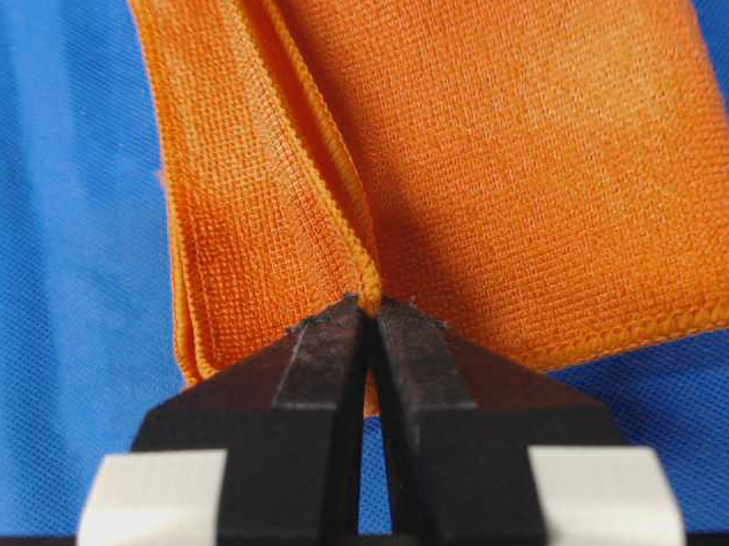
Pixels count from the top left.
Tell me the distance from the viewpoint to the towel located at 513,148. Give it in centimeters. Just the number.
Answer:
17
Depth reading at the spot at pixel 253,55? Give it in centimeters. Just the number.
Answer:
18
Compute the depth of the spot at pixel 718,242 in camera coordinates. Give it in centimeters. Just the number.
Answer:
16
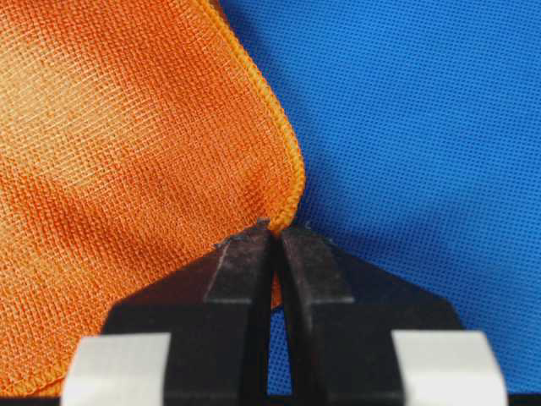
Tell me the distance from the viewpoint to the spot at pixel 57,169. Give it in centimeters. Just the number.
Answer:
17
Depth reading at the hem located at 287,203? Give it in centimeters. Just the number.
Answer:
15
Compute the depth of the spot at pixel 255,101 in camera coordinates. Give it in centimeters. Just the number.
Answer:
17
